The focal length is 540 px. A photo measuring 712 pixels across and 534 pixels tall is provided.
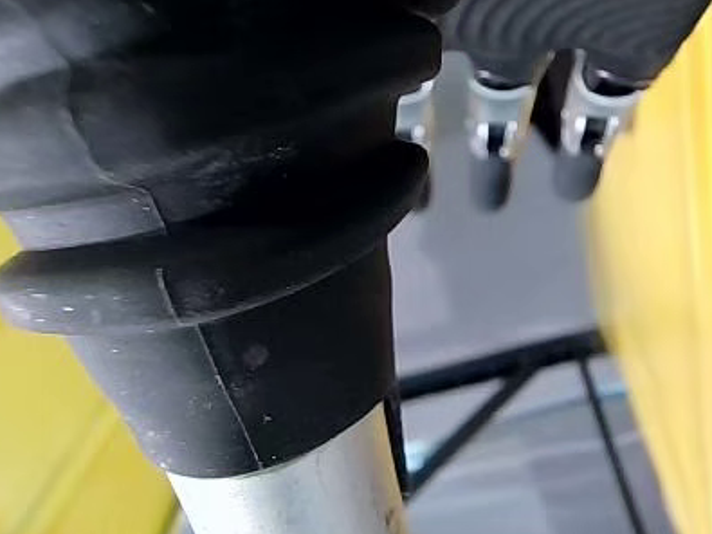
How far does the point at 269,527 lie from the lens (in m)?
0.089

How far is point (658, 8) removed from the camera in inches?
3.87

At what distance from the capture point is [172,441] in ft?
0.262

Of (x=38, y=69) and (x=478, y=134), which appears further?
(x=478, y=134)

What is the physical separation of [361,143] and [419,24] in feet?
0.052

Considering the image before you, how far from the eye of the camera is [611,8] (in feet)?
0.325

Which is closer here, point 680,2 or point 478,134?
point 680,2

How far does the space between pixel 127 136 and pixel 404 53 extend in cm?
3.2

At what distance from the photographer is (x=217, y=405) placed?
7.5 cm

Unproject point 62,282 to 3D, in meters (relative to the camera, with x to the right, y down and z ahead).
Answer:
(-0.032, 0.002, 0.063)

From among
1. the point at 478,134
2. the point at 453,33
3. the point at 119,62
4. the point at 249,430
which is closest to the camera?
the point at 119,62

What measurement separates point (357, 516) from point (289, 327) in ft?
0.138

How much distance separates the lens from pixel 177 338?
0.225ft

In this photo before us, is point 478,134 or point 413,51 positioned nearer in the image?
point 413,51

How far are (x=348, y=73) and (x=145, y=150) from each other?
0.073ft

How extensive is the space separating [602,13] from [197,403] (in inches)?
3.94

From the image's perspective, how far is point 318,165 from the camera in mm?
63

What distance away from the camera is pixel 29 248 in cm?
6.8

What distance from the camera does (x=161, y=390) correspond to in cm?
7.4

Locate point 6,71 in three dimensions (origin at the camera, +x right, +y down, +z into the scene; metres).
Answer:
(-0.031, -0.017, 0.052)

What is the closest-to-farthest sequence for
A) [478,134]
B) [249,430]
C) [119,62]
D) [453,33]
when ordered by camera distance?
1. [119,62]
2. [249,430]
3. [453,33]
4. [478,134]

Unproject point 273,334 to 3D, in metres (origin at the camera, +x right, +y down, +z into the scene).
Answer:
(-0.011, 0.009, 0.072)

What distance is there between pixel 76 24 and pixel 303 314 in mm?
40
